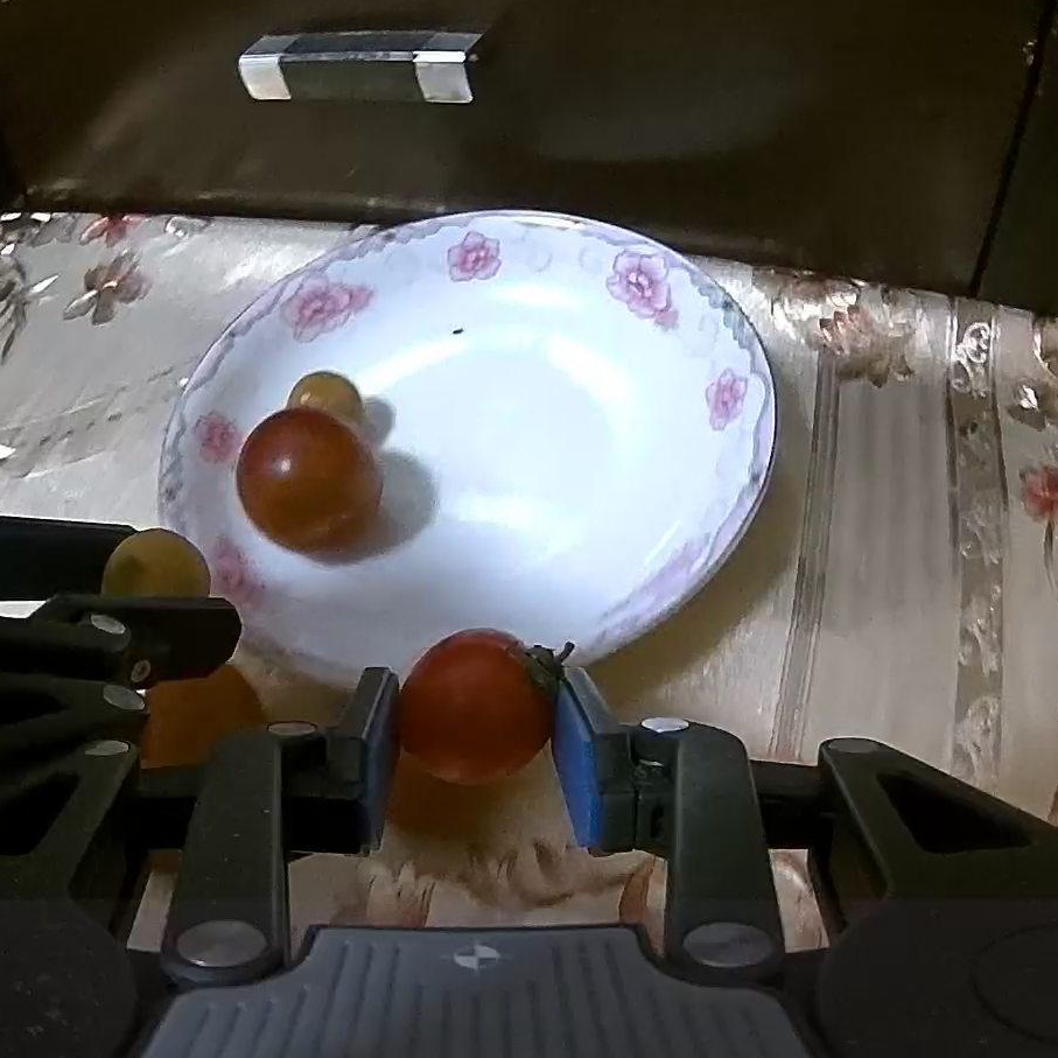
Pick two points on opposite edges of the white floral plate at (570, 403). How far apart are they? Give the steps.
Actual span ≈ 17.9 cm
Opposite edges: (160, 471), (774, 415)
Span in pixels = √((774 − 160)² + (471 − 415)²) = 617 px
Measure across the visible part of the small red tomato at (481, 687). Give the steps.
Actual span ≈ 2.6 cm
Opposite edges: (463, 784), (493, 630)
Span in pixels = √((493 − 463)² + (784 − 630)²) = 157 px
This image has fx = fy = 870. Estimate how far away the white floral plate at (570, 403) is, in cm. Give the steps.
Depth = focal length × actual span / span in pixels = 870 × 17.9 / 617 = 25.2 cm
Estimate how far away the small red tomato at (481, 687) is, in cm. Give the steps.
Depth = focal length × actual span / span in pixels = 870 × 2.6 / 157 = 14.4 cm
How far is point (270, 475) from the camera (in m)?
0.231
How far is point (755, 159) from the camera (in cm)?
26.8
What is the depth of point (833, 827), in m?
0.079
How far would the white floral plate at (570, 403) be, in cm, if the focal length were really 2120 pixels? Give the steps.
Depth = focal length × actual span / span in pixels = 2120 × 17.9 / 617 = 61.5 cm
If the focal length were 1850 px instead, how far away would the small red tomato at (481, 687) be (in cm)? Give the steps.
Depth = focal length × actual span / span in pixels = 1850 × 2.6 / 157 = 30.6 cm
